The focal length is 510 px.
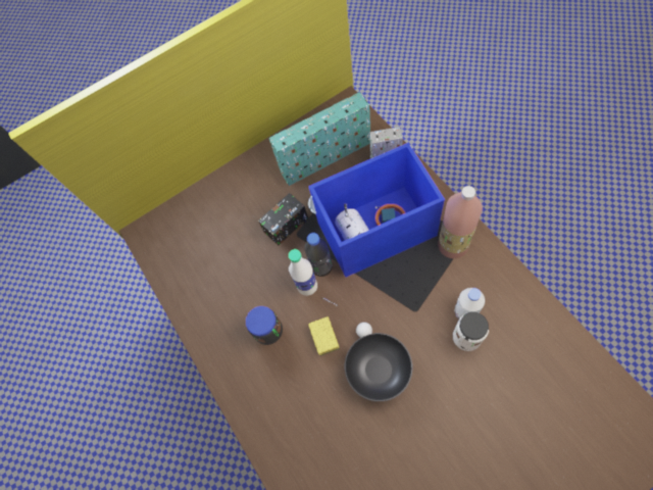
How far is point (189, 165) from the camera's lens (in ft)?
5.313

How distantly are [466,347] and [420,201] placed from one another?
1.427ft

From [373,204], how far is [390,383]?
541 mm

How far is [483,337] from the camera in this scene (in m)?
1.275

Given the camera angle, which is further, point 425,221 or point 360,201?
point 360,201

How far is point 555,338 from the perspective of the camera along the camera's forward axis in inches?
54.07

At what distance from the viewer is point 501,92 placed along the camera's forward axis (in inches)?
97.96

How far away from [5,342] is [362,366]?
1710 millimetres

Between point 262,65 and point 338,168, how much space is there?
39.4 cm

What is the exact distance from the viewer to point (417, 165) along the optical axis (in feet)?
4.555

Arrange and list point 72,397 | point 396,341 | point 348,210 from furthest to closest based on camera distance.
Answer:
point 72,397 > point 348,210 > point 396,341

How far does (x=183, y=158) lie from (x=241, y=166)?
20.2 centimetres

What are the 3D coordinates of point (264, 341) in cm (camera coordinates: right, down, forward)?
(-16.9, 26.4, 140.4)

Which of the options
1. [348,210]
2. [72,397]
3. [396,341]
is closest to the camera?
[396,341]

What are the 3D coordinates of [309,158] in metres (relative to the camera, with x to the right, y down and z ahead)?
(-0.052, -0.267, 1.588)

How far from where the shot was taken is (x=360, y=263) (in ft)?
4.804

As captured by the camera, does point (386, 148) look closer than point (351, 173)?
No

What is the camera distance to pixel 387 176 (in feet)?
4.919

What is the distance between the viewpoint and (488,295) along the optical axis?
4.725 ft

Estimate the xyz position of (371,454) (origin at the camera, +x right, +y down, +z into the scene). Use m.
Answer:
(0.115, 0.532, 1.304)

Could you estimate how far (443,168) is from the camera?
2.349 m

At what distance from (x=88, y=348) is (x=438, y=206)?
163.3 cm
